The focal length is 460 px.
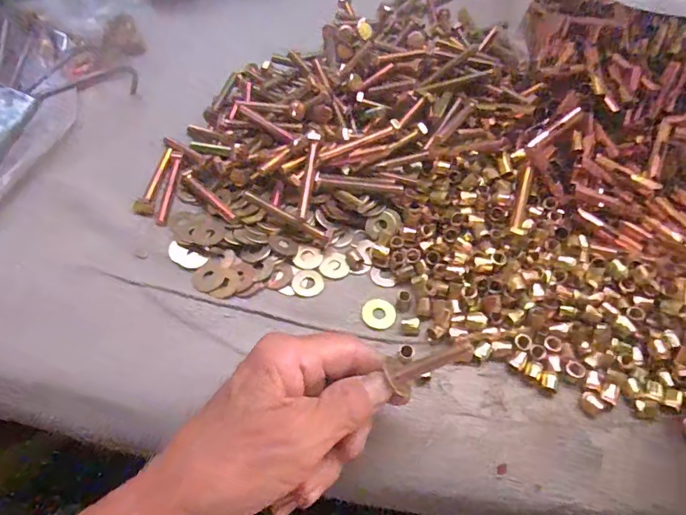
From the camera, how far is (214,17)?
533mm

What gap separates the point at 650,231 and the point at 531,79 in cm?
14.2

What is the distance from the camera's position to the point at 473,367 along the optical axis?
0.894ft

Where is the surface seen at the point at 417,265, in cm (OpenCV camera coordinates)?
(4.9, 0.5, 30.7)

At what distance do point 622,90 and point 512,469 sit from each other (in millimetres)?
295

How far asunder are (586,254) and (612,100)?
13.9 cm

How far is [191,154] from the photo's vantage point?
13.82 inches

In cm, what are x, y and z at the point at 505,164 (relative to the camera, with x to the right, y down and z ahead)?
(11.2, -6.4, 31.8)

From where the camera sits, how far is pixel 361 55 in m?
0.37

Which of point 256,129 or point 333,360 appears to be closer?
point 333,360

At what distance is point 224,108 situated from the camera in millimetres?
392

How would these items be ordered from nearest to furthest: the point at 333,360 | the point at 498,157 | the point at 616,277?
the point at 333,360 → the point at 616,277 → the point at 498,157

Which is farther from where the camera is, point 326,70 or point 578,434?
point 326,70

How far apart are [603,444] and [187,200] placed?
1.019ft

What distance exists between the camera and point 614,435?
25.1 cm

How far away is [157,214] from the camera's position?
33.1 cm

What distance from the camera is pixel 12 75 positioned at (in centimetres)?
32.1

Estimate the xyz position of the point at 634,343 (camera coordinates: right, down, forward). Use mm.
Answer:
(174, 51, 275)

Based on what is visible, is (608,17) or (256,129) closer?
(256,129)

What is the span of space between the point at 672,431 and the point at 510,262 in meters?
0.12

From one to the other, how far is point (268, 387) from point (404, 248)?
148 millimetres

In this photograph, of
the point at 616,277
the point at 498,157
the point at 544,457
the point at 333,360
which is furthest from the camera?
the point at 498,157

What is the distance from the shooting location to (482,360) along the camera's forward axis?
0.27 metres
